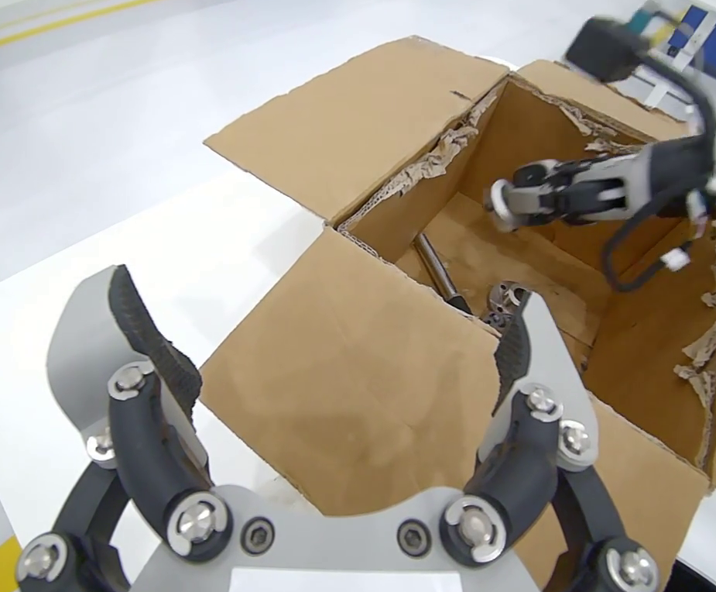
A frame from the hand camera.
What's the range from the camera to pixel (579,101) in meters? I'd estimate 0.371 meters.
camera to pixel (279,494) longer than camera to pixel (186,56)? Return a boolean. false
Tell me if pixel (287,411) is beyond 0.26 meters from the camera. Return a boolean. false
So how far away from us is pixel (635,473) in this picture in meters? The camera is 0.175 meters from pixel (635,473).
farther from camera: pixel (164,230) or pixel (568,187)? Pixel (164,230) is more distant.
